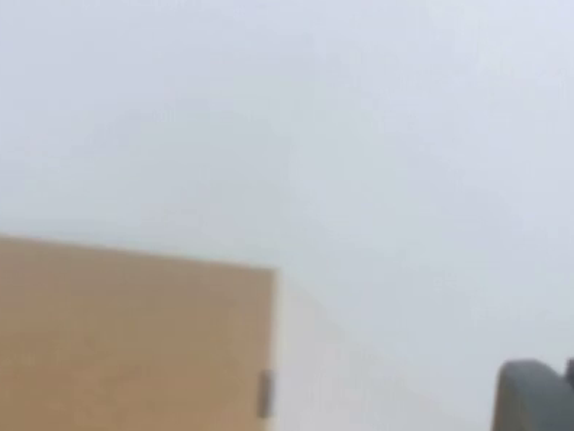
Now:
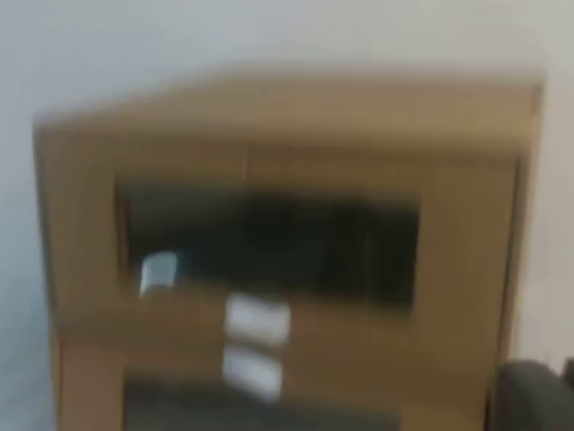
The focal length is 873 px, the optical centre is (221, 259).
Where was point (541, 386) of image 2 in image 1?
on the gripper
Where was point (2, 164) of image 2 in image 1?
out of view
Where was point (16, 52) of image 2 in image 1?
out of view
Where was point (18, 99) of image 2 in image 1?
out of view
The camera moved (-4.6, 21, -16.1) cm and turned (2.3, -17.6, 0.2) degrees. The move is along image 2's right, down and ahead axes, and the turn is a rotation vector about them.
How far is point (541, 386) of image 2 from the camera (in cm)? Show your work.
Same point in image 1: it moves with the camera, so can't triangulate
Estimated depth ≈ 10.1 cm
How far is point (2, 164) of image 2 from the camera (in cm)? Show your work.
Same point in image 1: out of view, so can't triangulate
Estimated depth ≈ 83.9 cm
